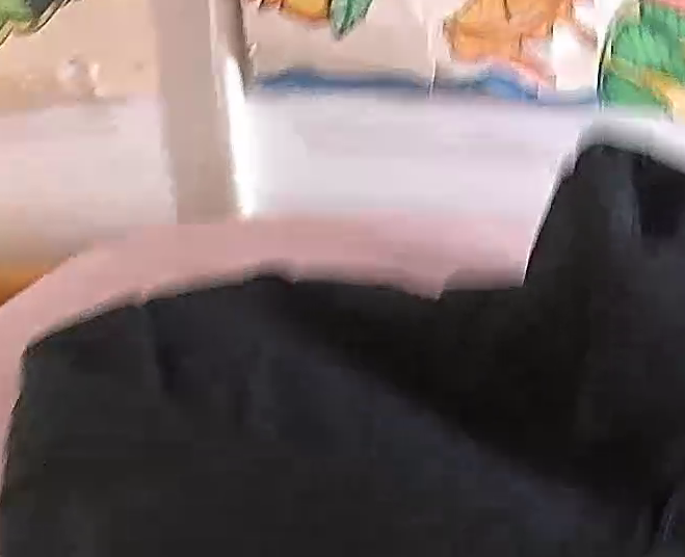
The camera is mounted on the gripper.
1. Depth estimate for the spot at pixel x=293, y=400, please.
18.3 cm
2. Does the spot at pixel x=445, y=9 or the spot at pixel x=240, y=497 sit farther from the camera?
the spot at pixel x=445, y=9
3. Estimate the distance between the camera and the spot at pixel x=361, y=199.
39.2 cm
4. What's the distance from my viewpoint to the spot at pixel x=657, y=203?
17.8 cm
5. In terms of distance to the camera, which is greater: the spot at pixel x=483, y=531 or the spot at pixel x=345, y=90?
the spot at pixel x=345, y=90
